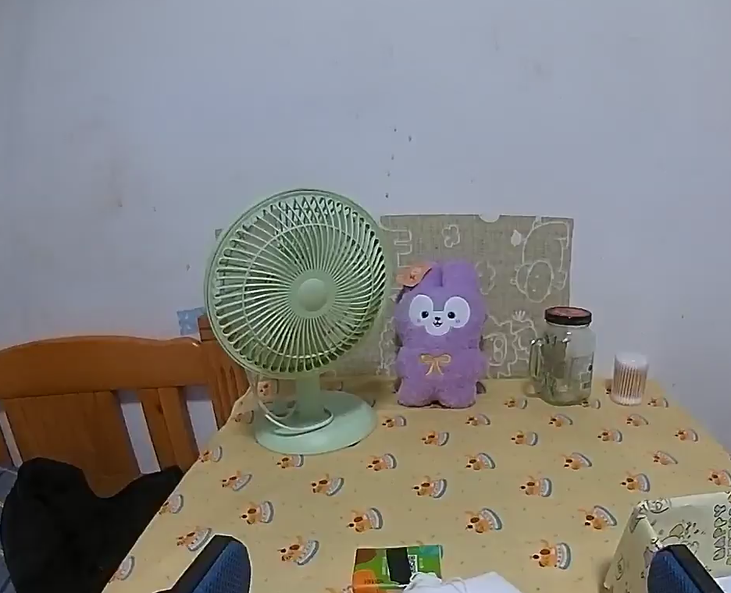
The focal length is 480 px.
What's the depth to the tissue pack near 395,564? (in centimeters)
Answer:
34.5 centimeters
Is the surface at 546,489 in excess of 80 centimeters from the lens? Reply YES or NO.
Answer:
NO
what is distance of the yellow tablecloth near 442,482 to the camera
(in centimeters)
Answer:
50.3 centimeters
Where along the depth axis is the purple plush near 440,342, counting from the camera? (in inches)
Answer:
27.4 inches
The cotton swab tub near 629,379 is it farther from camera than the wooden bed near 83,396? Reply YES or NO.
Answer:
NO
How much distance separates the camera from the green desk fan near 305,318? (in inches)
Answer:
20.5 inches
